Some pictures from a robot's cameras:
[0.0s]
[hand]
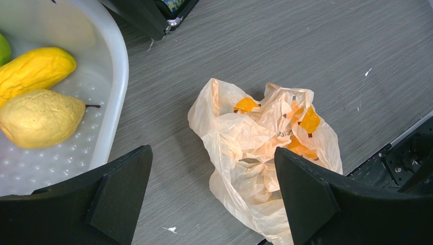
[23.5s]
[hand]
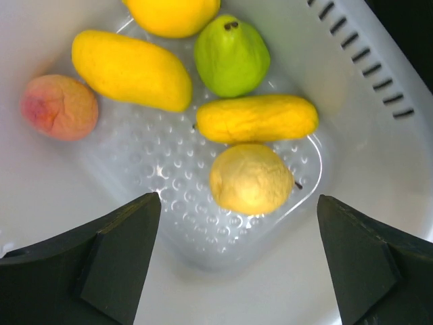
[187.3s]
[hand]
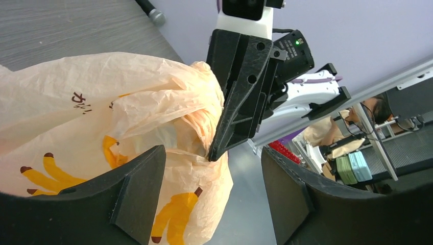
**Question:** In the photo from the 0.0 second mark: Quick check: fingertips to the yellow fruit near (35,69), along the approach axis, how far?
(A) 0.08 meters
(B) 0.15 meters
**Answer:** (B) 0.15 meters

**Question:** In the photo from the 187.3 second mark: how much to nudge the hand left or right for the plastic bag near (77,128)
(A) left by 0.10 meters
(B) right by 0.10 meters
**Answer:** (A) left by 0.10 meters

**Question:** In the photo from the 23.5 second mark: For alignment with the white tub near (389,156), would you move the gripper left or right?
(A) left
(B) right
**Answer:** (B) right

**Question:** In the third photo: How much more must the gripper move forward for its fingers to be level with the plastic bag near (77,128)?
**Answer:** 0.02 meters

